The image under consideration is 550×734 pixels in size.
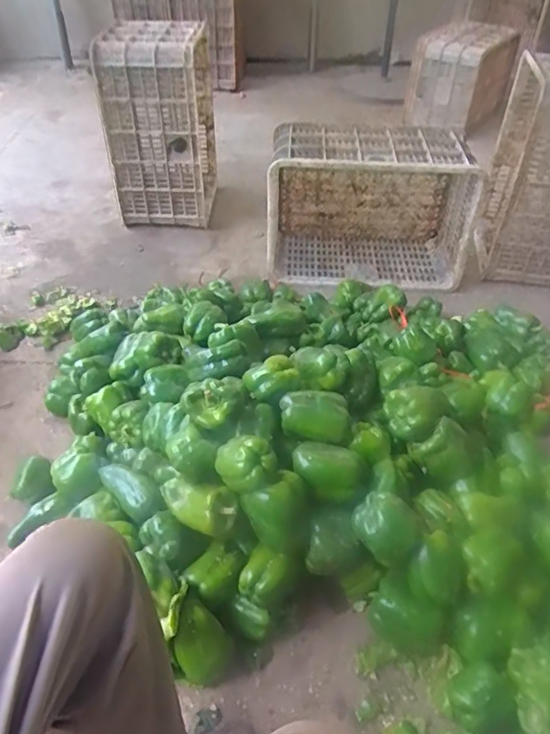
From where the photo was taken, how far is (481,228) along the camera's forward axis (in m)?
2.129

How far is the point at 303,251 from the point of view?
1.913m

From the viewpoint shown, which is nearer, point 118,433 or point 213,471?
point 213,471

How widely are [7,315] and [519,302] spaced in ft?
5.206

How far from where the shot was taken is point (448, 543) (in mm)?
843

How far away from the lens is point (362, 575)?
0.884 meters

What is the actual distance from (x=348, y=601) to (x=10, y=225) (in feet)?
6.283

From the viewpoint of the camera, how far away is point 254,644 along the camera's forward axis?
0.850m

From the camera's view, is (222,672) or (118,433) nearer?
(222,672)

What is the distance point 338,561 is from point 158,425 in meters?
0.378

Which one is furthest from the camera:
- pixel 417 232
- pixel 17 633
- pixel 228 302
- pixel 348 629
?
pixel 417 232

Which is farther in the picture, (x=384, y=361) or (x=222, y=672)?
(x=384, y=361)

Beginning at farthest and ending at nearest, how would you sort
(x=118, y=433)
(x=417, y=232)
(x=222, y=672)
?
(x=417, y=232) → (x=118, y=433) → (x=222, y=672)

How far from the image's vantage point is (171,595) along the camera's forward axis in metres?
0.775

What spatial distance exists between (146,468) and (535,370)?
92.9cm

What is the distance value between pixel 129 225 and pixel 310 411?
56.23 inches

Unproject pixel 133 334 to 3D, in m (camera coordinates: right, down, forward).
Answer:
(-0.310, -0.071, 1.219)

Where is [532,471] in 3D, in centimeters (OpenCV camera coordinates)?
(50.2, 20.4, 108.4)

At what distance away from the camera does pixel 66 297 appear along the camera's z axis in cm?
169.6

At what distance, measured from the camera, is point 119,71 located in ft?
5.713

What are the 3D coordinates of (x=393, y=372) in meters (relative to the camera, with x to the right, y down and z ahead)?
(0.233, 0.010, 1.091)

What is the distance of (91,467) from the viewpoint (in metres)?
1.048

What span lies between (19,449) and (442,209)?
1531 mm
